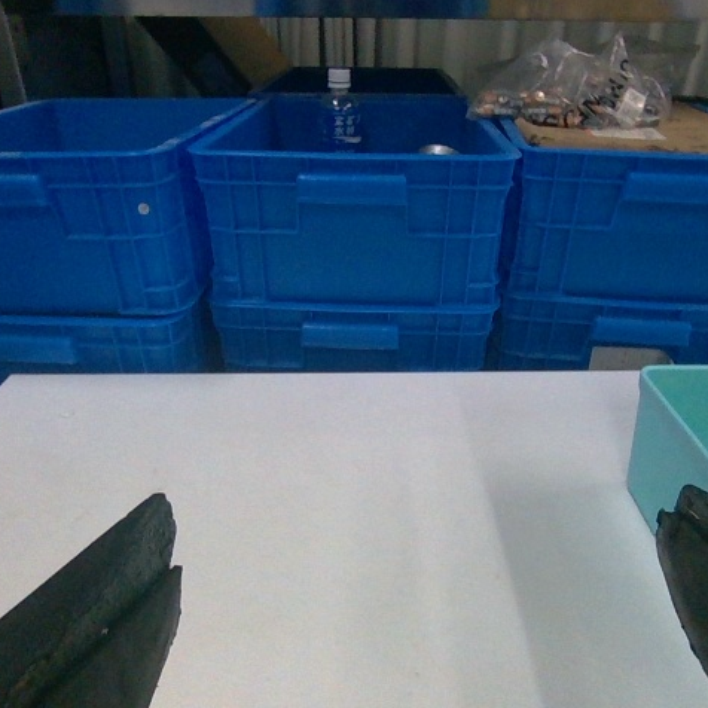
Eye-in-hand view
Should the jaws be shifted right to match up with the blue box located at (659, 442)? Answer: yep
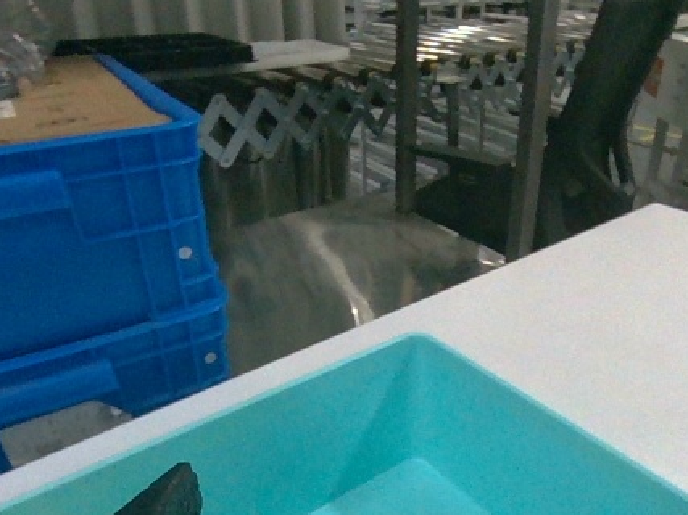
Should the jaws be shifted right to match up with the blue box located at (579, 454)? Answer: yep
